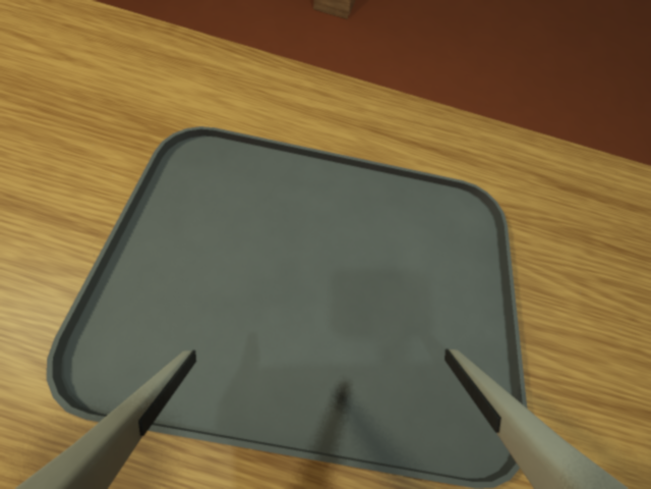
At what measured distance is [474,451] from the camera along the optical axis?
18.0 cm

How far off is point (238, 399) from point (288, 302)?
2.49 inches

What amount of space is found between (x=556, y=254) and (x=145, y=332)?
307 mm

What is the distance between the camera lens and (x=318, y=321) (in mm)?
201

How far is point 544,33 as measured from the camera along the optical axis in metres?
1.563

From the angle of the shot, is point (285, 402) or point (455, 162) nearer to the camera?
point (285, 402)

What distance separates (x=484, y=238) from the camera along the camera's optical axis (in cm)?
24.3

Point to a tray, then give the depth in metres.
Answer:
(301,308), 0.203 metres

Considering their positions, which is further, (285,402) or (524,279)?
(524,279)

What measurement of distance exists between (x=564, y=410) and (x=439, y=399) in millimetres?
85

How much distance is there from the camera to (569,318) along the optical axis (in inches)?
8.92

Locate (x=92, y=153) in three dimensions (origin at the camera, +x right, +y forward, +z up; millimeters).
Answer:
(-181, 238, 71)

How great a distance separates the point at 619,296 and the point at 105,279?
37.4 cm

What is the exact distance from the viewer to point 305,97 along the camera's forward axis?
0.953ft

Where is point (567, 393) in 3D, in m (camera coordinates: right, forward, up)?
(0.160, 0.203, -0.099)

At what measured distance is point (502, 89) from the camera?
133.2 cm

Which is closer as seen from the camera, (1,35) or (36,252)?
(36,252)

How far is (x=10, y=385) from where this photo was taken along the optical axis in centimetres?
17.0
